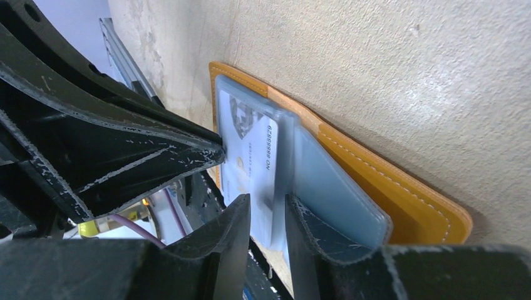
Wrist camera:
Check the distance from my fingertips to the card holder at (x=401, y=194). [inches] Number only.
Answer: 3.0
